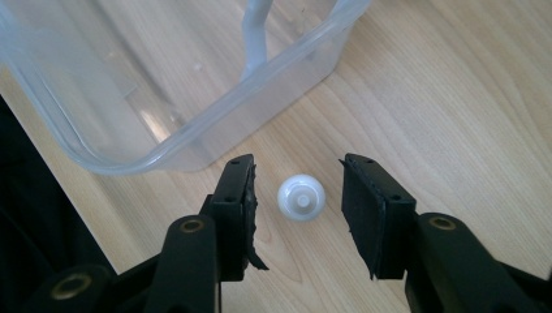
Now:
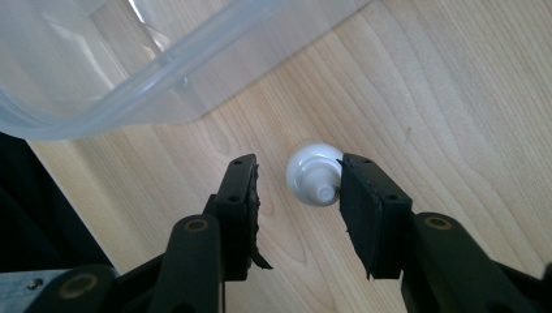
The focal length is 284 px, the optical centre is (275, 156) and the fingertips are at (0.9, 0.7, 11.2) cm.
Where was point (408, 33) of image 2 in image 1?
[359, 93]
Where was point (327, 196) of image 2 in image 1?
[316, 207]
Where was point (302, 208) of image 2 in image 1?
[294, 233]
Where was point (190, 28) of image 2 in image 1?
[203, 105]
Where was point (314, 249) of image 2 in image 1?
[307, 269]
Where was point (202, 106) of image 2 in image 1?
[210, 157]
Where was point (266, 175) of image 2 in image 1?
[263, 208]
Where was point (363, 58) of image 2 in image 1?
[330, 113]
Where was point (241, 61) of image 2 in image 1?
[239, 122]
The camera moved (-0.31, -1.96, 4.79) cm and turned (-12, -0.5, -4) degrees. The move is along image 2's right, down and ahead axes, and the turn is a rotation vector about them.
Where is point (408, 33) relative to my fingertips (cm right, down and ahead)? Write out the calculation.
Same point in image 1: (359, 93)
Lens distortion: small
Without the rotation = (359, 93) rotated by (12, 0.5, 4) degrees = (374, 33)
Parallax in x = 374 − 408 = -34 px
Pixels from centre = 374 − 275 = 99 px
Depth = (focal length × move right − pixels from centre × move ahead) ÷ parallax = (284 × (-0.31) − 99 × 4.79) ÷ (-34) = (-88.04 − 474.21) ÷ (-34) = -562.25 ÷ (-34) = 16.5 cm
Right of the camera = (x − centre x) × depth ÷ focal length = (408 − 275) × 16.5 ÷ 284 = 7.7 cm
Down from the camera = (y − centre y) × depth ÷ focal length = (33 − 156) × 16.5 ÷ 284 = -7.1 cm
From the fingertips = (right, down, depth) − fingertips = (7.7, -7.1, 16.5) − (0.9, 0.7, 11.2) = (6.8, -7.8, 5.3) cm
Between the fingers? no
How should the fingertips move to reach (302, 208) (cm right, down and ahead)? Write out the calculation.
Same point in image 1: (294, 233)
Lens distortion: small
Without the rotation = (294, 233) rotated by (12, 0.5, 4) degrees = (293, 173)
Parallax in y = 173 − 208 = -35 px
Pixels from centre = 173 − 156 = 17 px
Depth = (focal length × move down − pixels from centre × move ahead) ÷ parallax = (284 × (-1.96) − 17 × 4.79) ÷ (-35) = (-556.64 − 81.43) ÷ (-35) = -638.07 ÷ (-35) = 18.2 cm
Right of the camera = (x − centre x) × depth ÷ focal length = (302 − 275) × 18.2 ÷ 284 = 1.7 cm
Down from the camera = (y − centre y) × depth ÷ focal length = (208 − 156) × 18.2 ÷ 284 = 3.3 cm
From the fingertips = (right, down, depth) − fingertips = (1.7, 3.3, 18.2) − (0.9, 0.7, 11.2) = (0.8, 2.6, 7.0) cm
Between the fingers? no
